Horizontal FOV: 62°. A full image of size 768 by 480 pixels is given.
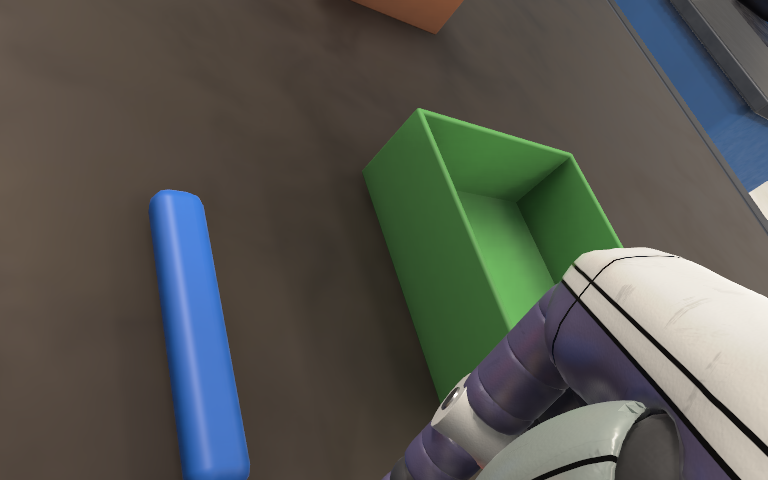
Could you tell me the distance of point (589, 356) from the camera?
0.102m

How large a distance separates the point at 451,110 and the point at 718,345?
320 millimetres

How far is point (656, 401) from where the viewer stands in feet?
0.267

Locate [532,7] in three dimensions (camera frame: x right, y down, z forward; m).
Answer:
(0.139, -0.217, 0.595)

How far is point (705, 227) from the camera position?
52.9 cm

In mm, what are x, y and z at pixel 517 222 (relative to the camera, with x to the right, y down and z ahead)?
(73, -10, 349)

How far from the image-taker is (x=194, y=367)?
0.588 feet

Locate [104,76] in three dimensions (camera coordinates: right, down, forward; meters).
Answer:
(-0.105, -0.061, 0.239)

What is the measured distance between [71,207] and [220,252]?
0.049 m

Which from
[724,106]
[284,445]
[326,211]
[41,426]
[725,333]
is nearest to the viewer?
[725,333]

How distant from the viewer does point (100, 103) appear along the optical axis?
0.755 ft

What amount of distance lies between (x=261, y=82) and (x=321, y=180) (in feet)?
0.185

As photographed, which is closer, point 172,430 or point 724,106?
point 172,430

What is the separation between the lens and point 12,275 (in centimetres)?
17.7

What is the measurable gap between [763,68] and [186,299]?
2884 millimetres

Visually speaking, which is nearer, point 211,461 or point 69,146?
point 211,461

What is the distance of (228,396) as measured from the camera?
0.591ft

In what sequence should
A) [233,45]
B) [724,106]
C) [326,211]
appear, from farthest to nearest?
[724,106] > [233,45] > [326,211]

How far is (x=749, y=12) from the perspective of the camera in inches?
155.24

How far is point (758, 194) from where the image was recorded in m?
4.086

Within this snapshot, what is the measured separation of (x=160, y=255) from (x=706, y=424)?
167 mm

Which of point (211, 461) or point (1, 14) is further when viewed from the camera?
point (1, 14)

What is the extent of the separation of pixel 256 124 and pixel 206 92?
24mm
